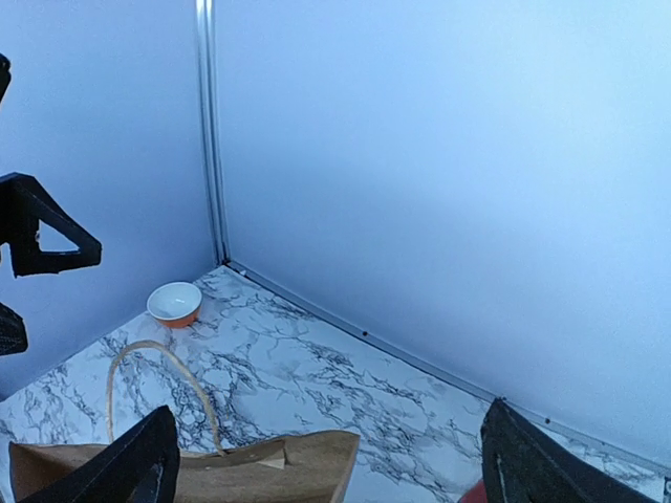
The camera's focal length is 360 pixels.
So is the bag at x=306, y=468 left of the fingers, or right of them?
Left
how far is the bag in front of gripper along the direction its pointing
81 millimeters
